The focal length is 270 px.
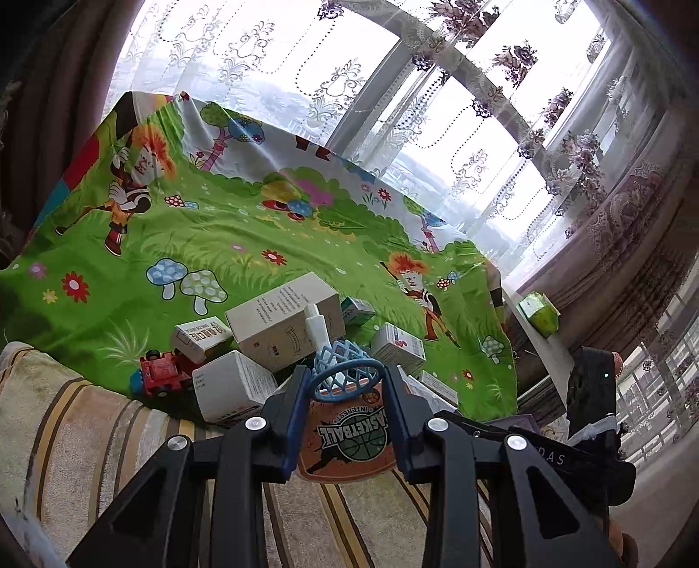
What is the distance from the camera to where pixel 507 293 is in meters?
0.744

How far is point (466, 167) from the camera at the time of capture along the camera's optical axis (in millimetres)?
695

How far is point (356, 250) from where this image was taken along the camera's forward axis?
1.870ft

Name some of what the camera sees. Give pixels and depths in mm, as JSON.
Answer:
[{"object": "toy truck", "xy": [160, 372], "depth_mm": 166}]

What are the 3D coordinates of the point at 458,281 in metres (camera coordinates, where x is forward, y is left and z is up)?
(0.617, -0.279, 0.052)

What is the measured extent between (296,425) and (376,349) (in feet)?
0.891

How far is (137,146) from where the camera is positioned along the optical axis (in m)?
0.258

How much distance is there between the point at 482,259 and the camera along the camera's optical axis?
2.081 ft

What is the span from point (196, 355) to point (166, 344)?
6.5 centimetres

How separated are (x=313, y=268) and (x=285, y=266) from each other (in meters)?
0.053

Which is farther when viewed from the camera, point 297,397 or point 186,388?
point 186,388

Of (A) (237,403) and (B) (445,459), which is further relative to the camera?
(A) (237,403)

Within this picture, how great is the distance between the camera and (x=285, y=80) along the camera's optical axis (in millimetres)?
458

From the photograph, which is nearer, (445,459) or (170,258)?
(445,459)

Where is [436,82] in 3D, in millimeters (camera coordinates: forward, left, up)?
(493, -235, 565)

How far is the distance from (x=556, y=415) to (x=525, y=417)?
1158 millimetres

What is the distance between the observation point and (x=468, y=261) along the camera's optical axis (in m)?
0.646

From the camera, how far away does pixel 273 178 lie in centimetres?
52.0
